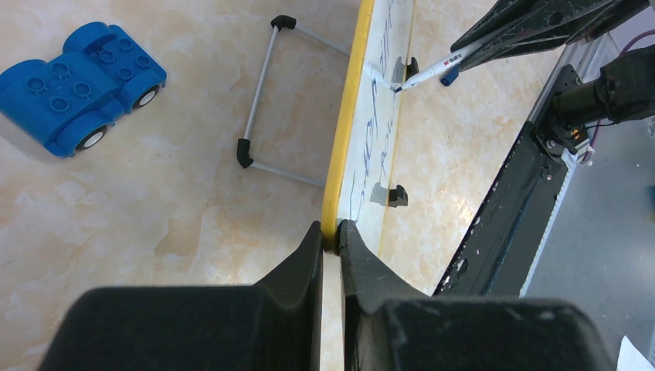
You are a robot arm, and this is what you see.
What's the approach-axis offset to the blue toy car from the fingertips? Reply in plain English. Answer: About 0.107 m, forward only.
Can you see if the blue toy car is left of the fingertips? Answer: Yes
